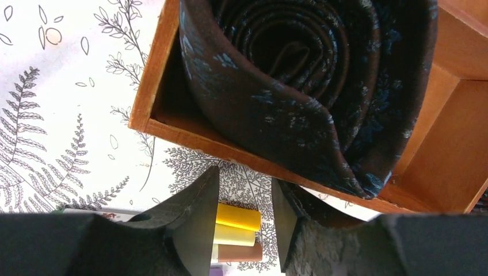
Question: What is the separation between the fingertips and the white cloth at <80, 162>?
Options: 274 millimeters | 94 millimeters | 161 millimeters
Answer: 94 millimeters

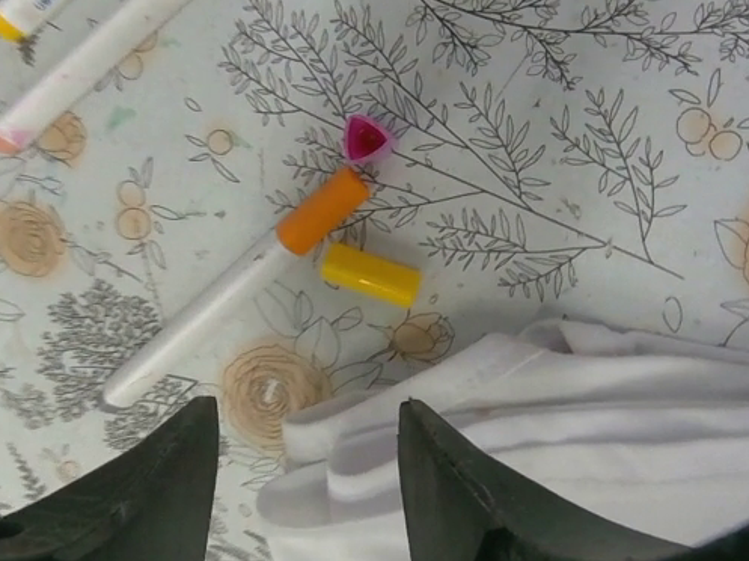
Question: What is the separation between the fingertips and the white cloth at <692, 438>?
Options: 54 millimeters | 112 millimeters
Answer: 112 millimeters

